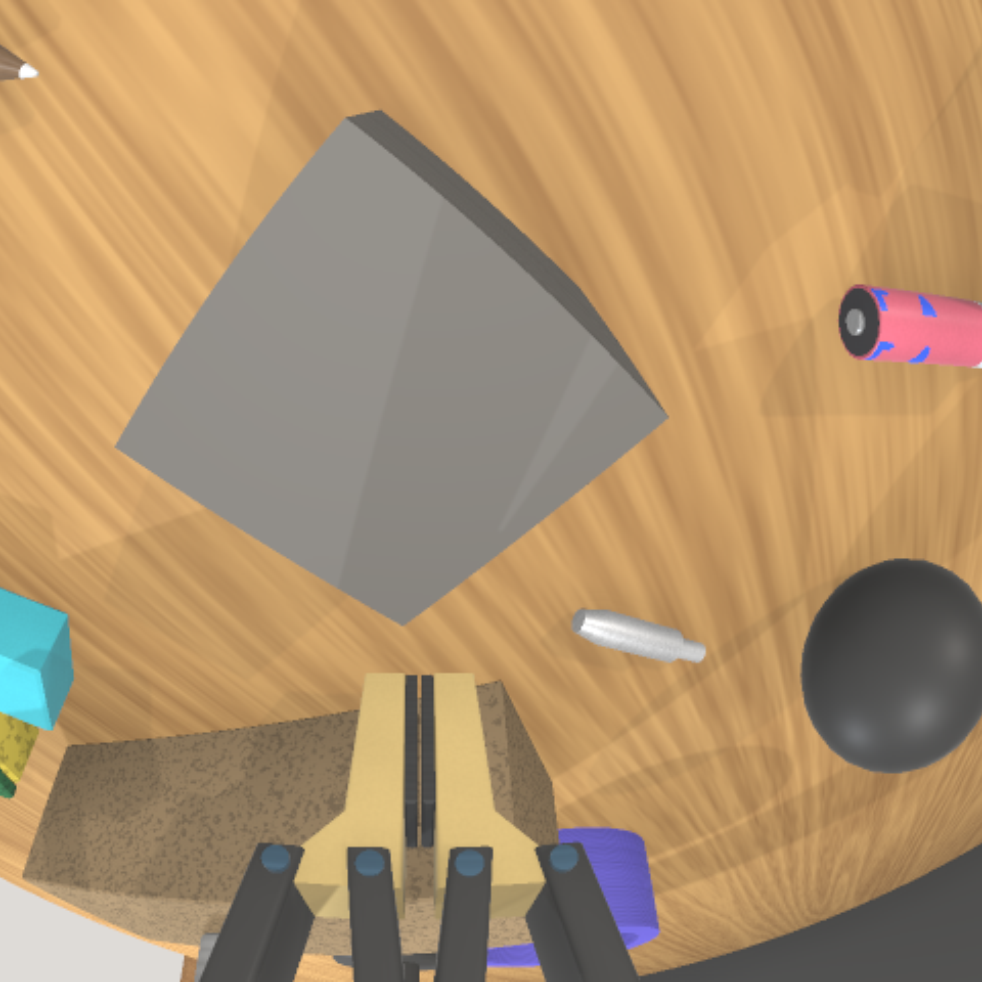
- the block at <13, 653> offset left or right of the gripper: 4.2 inches left
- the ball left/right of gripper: right
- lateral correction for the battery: 3.8 inches right
